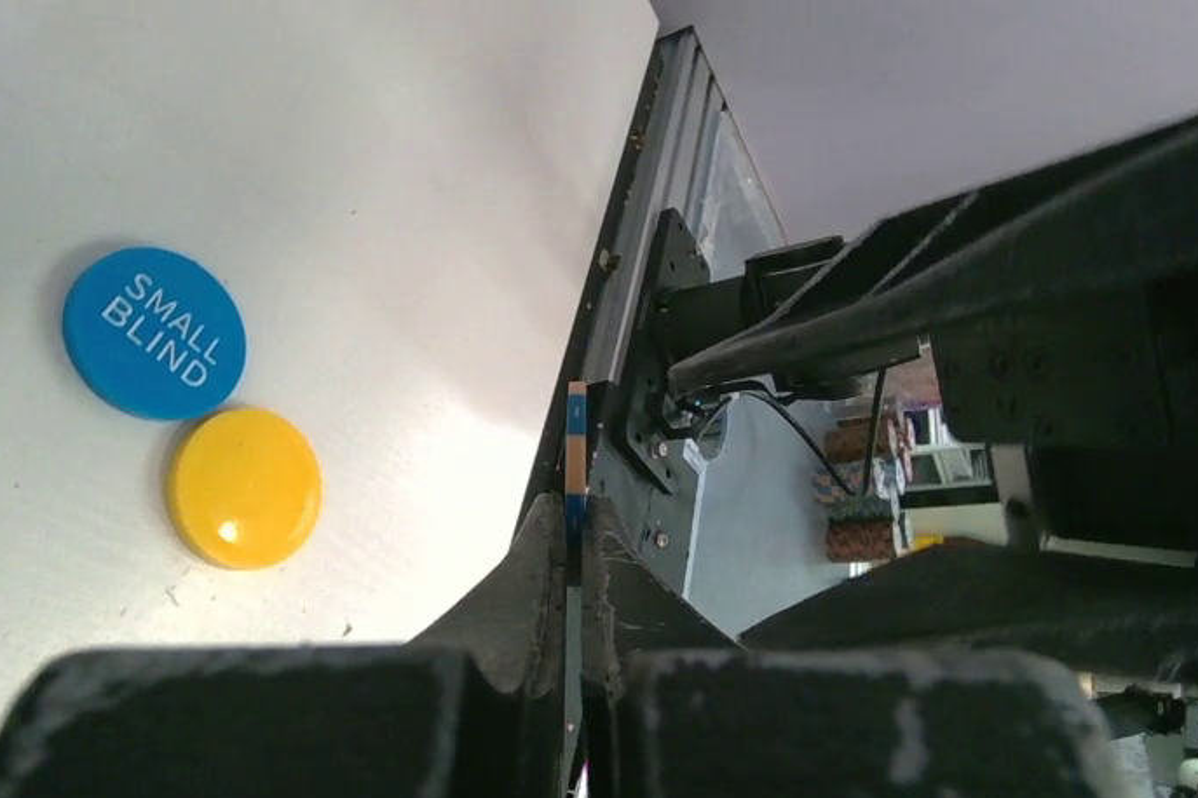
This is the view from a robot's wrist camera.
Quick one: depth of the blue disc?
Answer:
It's about 20.9 centimetres away.
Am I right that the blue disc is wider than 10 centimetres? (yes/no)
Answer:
no
